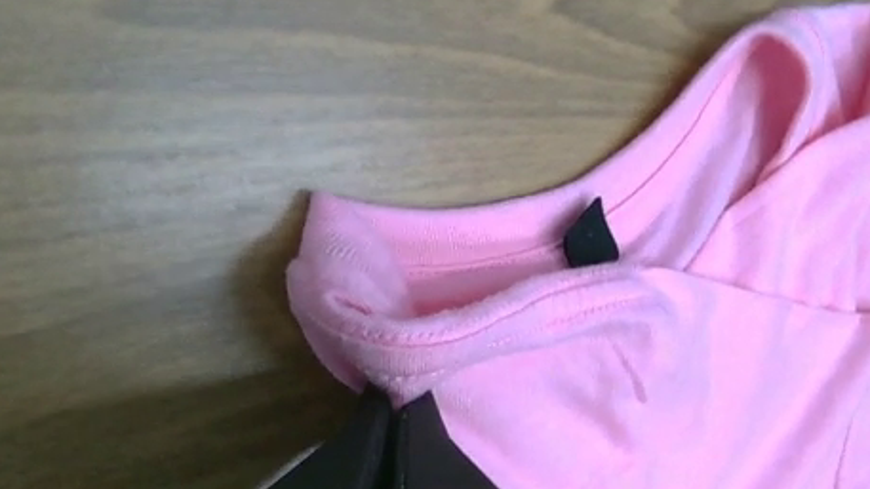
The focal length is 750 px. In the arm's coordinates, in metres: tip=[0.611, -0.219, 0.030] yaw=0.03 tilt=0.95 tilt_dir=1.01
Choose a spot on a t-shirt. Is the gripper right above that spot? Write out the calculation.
T-shirt: pixel (697, 383)
Going straight down, the gripper lands at: (377, 371)
Gap right in the image ≈ 0.109 m
Gap up in the image ≈ -0.021 m
Image right, in the arm's axes = (cos(yaw), sin(yaw)) = (cos(0.03), sin(0.03)) = (1.000, 0.030)
Image up, in the arm's axes = (-sin(yaw), cos(yaw)) = (-0.030, 1.000)
Move = gap right × image right + gap up × image up = 0.109 × (1.000, 0.030) + (-0.021) × (-0.030, 1.000) = (0.110, -0.018) m
Target = tip + move = (0.611, -0.219) + (0.110, -0.018) = (0.721, -0.237) m
Length of the move = √(0.110² + (-0.018)²) = 0.111 m
Lined up (within 0.02 m)? 0.111 ≥ 0.02, so no
